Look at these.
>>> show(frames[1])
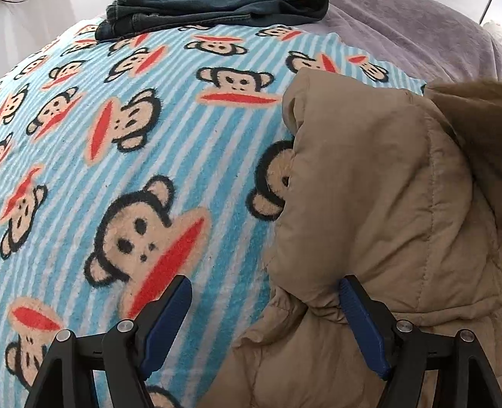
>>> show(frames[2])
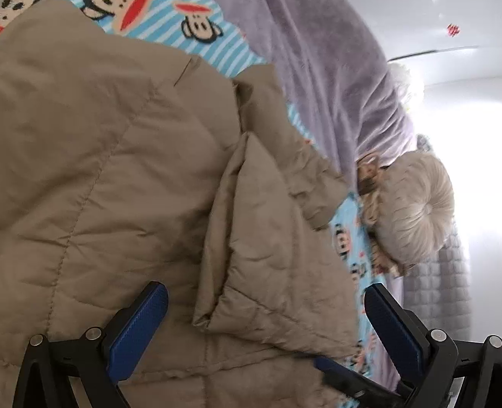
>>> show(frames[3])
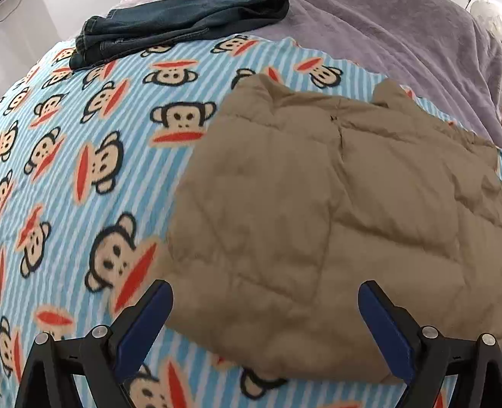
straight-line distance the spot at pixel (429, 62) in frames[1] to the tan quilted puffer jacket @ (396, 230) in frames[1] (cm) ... 58.0
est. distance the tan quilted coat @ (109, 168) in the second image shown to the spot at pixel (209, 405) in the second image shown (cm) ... 16.2
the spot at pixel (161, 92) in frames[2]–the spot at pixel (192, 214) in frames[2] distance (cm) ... 7.3
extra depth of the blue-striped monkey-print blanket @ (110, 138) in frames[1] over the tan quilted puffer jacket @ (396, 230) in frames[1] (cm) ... 5.7
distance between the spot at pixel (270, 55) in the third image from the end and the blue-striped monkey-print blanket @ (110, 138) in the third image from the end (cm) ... 20.3
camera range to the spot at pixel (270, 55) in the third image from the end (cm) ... 24.4
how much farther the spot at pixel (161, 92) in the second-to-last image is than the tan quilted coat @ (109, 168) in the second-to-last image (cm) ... 2.1
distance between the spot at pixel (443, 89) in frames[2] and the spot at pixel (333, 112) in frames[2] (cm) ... 226.3
